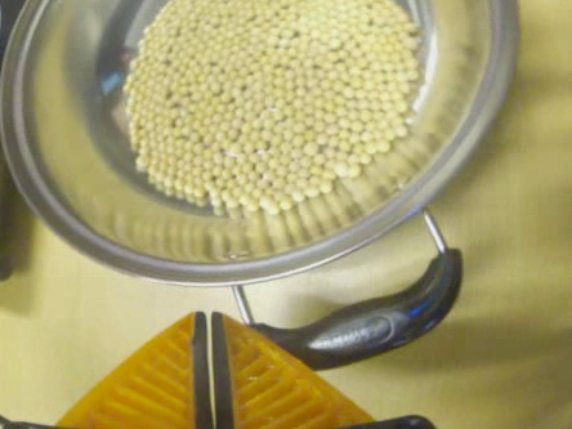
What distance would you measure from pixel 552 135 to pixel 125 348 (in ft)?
0.942

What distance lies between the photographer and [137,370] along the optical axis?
10.6 cm

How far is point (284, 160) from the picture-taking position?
0.711 feet

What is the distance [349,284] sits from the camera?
0.209 metres

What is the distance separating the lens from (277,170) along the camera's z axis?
0.217 meters

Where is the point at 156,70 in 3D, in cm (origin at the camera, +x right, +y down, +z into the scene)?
(-8.2, -10.4, 24.0)

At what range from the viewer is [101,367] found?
0.251 m

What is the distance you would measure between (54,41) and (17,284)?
216 millimetres

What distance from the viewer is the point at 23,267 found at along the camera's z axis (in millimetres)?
277

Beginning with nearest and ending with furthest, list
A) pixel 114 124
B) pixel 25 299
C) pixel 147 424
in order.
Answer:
1. pixel 147 424
2. pixel 114 124
3. pixel 25 299

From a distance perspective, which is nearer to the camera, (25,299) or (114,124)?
(114,124)

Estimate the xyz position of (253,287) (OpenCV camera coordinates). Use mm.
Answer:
(-17, 46, 224)

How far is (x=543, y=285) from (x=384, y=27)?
0.176 meters

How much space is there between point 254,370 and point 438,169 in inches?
3.75

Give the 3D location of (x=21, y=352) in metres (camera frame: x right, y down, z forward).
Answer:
(-0.207, 0.140, 0.273)

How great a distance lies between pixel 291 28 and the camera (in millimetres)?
222

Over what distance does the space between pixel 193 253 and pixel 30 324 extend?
199mm

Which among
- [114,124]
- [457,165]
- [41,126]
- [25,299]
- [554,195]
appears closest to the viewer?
[457,165]

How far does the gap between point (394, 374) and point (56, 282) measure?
0.237 m

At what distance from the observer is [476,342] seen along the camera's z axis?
0.596 ft

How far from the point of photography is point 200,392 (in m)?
0.099

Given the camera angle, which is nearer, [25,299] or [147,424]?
[147,424]

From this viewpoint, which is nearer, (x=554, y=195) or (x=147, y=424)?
(x=147, y=424)
